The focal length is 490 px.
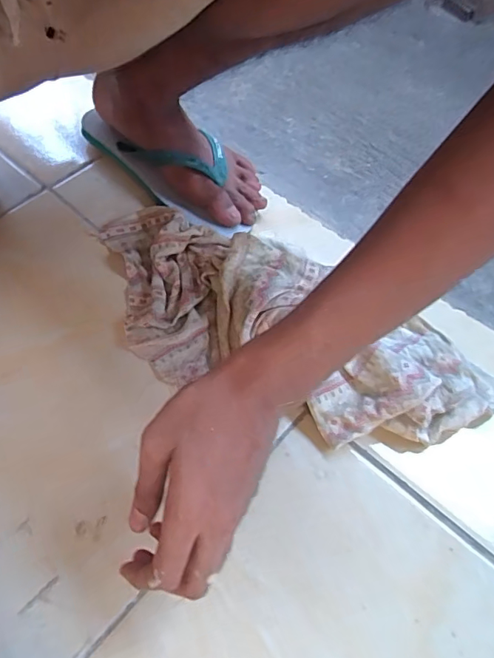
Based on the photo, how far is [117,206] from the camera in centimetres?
55.9

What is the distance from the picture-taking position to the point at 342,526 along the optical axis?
419 millimetres

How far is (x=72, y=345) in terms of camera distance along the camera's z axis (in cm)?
47.2

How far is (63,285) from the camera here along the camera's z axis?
51.4 centimetres

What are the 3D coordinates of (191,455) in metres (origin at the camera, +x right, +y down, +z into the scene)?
(-0.033, 0.074, 0.289)

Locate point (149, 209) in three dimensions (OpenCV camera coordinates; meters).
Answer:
(-0.111, -0.136, 0.543)

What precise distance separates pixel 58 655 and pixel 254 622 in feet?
0.466

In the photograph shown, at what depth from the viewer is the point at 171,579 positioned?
298 millimetres

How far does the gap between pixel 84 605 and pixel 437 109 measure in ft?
2.494

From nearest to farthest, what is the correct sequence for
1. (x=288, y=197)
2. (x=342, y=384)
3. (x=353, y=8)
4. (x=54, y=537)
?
(x=353, y=8) < (x=54, y=537) < (x=342, y=384) < (x=288, y=197)

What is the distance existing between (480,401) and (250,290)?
22.3cm

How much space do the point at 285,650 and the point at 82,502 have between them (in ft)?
0.616

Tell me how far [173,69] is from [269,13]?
0.511ft

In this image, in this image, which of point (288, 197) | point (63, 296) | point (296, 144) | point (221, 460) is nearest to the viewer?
point (221, 460)

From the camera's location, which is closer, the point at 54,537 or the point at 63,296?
the point at 54,537

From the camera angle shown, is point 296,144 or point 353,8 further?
point 296,144

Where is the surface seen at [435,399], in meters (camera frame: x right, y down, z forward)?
(0.161, 0.060, 0.442)

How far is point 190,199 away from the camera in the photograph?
542 mm

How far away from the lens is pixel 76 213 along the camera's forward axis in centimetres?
55.6

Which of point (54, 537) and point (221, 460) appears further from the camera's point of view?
point (54, 537)

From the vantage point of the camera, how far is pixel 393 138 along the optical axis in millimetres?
681

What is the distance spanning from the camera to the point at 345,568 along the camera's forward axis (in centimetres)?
40.2

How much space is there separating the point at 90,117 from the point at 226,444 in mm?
489
